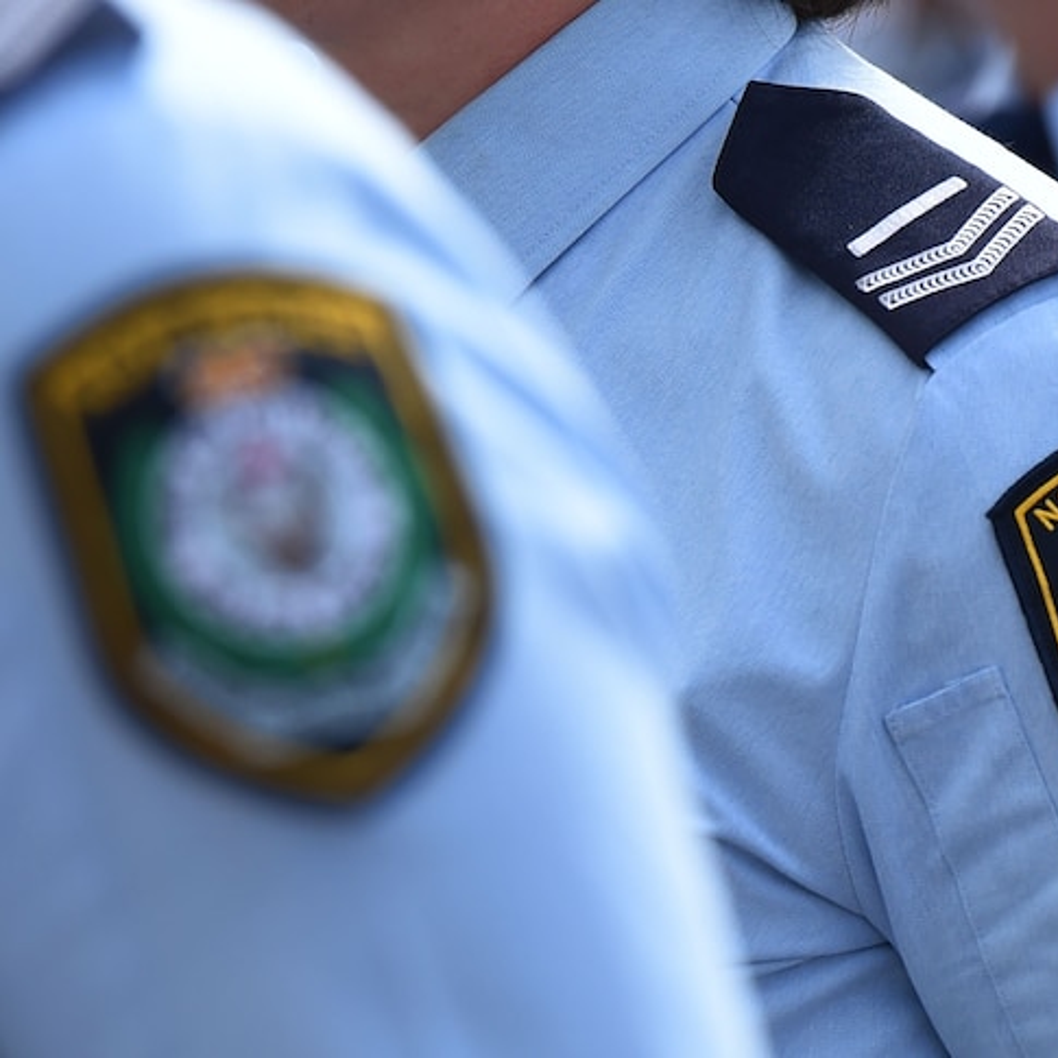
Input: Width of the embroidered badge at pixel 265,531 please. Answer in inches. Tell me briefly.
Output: Around 3.8 in, I'd say.
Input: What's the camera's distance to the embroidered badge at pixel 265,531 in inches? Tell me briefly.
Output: About 27.6 in.
